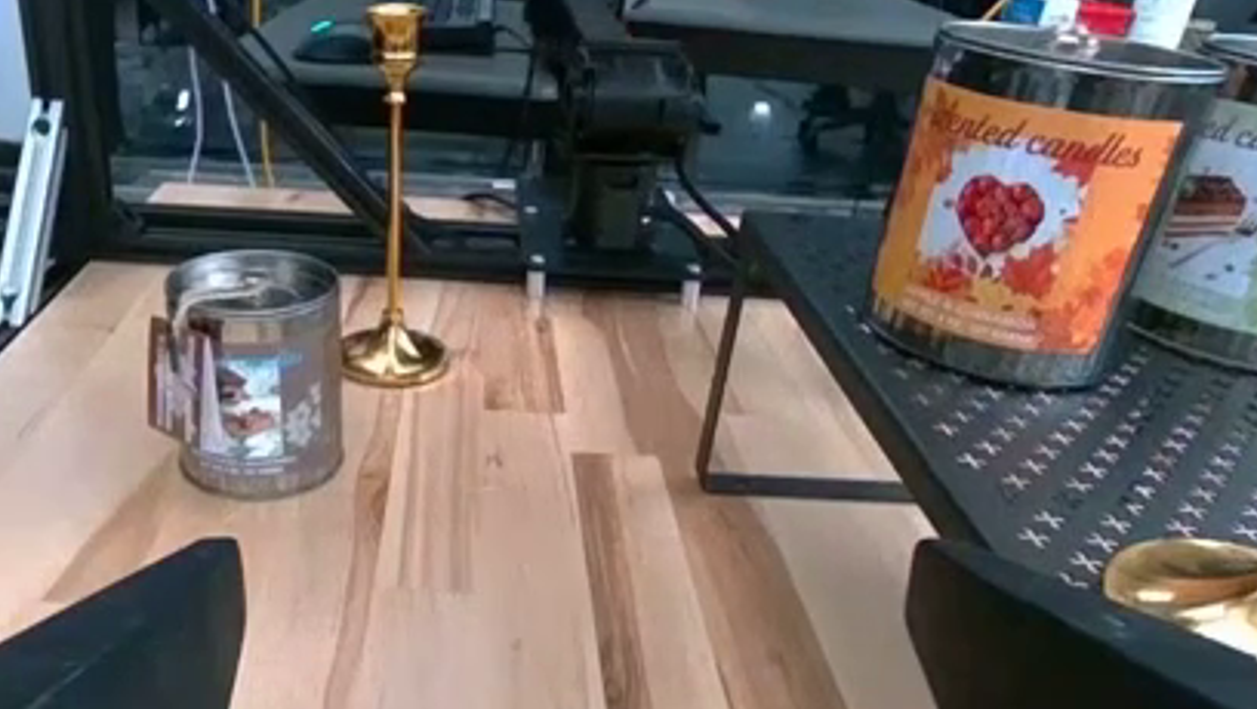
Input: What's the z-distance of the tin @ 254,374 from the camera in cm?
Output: 42.0cm
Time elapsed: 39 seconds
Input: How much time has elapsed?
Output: 39 seconds
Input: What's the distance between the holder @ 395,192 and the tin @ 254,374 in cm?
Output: 16.1cm
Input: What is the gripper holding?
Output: Nothing, it's empty.
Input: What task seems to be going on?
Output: Possibly arranging candles and candle holders.
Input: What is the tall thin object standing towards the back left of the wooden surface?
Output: It is a gold-coloured candlestick holder.
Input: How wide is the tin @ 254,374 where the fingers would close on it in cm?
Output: 8.1cm
